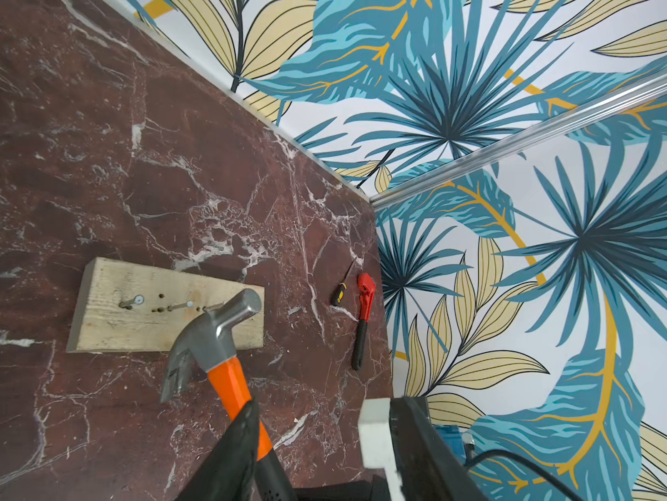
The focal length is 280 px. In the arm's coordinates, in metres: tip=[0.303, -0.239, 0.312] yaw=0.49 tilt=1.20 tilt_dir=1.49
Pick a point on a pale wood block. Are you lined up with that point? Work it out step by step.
Pale wood block: pixel (124, 329)
Where the gripper would land if it went straight down: (62, 396)
Error right in the picture ≈ 0.021 m
Error up in the picture ≈ 0.054 m
Picture right, in the arm's axes = (cos(yaw), sin(yaw)) = (cos(0.49), sin(0.49)) = (0.882, 0.471)
Picture up, in the arm's axes = (-sin(yaw), cos(yaw)) = (-0.471, 0.882)
Move = error right × picture right + error up × picture up = 0.021 × (0.882, 0.471) + 0.054 × (-0.471, 0.882) = (-0.007, 0.058) m
New position = tip + move = (0.303, -0.239) + (-0.007, 0.058) = (0.296, -0.181) m
Length of the move = √((-0.007)² + 0.058²) = 0.058 m
Lined up (within 0.02 m)? 0.058 ≥ 0.02, so no
